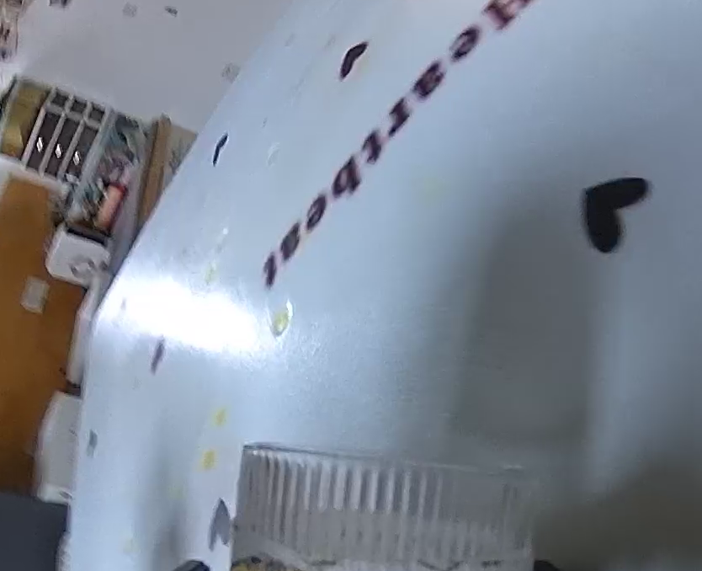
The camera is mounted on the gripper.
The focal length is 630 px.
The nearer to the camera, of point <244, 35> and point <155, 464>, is point <155, 464>.
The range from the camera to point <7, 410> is 2088 mm.
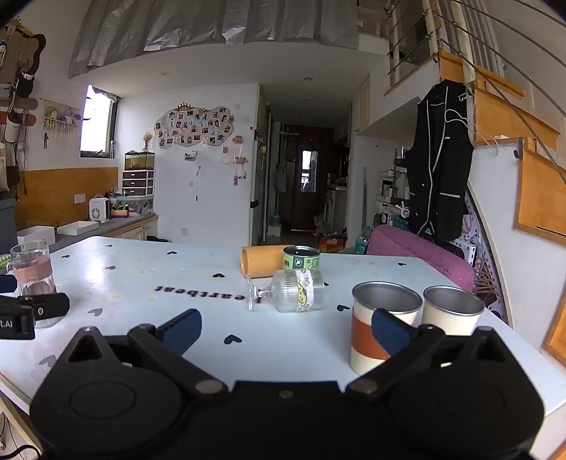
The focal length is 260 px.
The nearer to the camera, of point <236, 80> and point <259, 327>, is point <259, 327>.
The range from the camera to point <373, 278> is 638 mm.
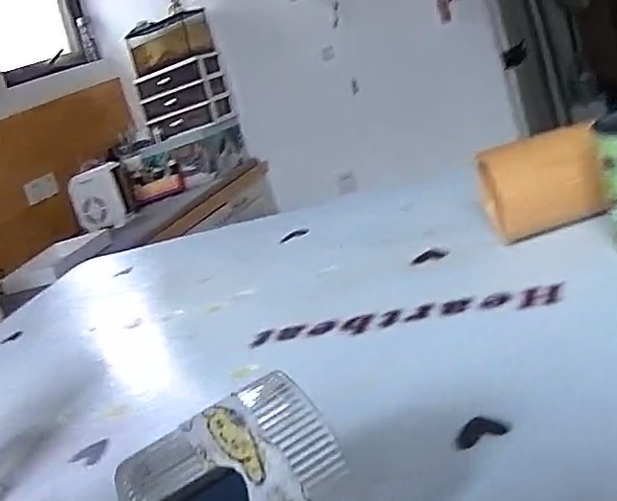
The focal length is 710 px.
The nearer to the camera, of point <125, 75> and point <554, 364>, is point <554, 364>.
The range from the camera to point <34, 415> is 548 mm.
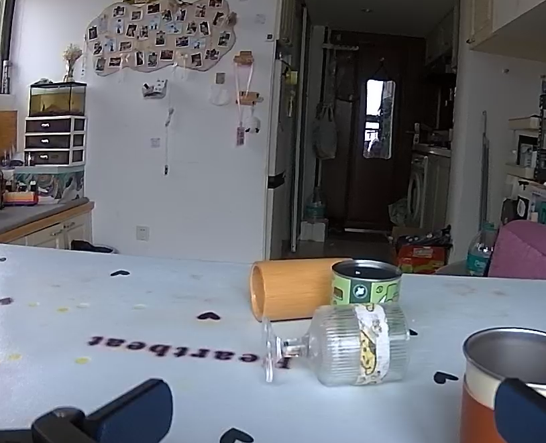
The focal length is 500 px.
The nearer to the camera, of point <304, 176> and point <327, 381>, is point <327, 381>.
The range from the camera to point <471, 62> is 2460 mm.
